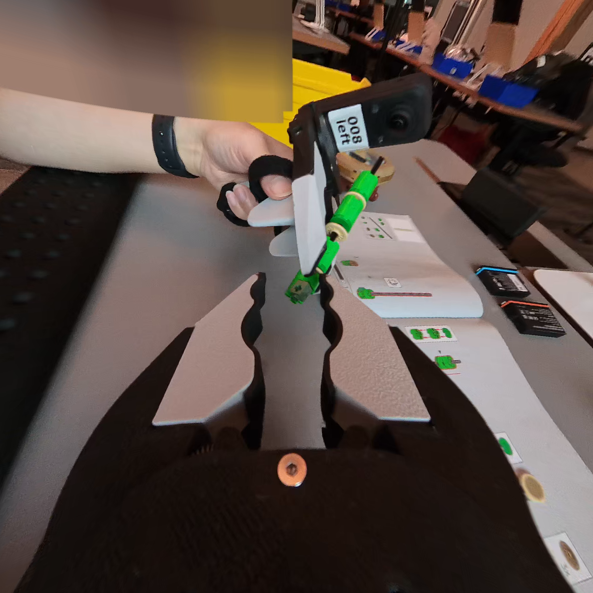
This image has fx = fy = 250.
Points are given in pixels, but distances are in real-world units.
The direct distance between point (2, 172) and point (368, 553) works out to forty-two centimetres.
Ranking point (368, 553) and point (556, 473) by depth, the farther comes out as point (556, 473).
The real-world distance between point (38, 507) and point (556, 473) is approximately thirty-three centimetres.
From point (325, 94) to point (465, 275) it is thirty-six centimetres.
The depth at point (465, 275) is thirty-two centimetres.
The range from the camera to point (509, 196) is forty-one centimetres.
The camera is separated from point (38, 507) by twelve centimetres.
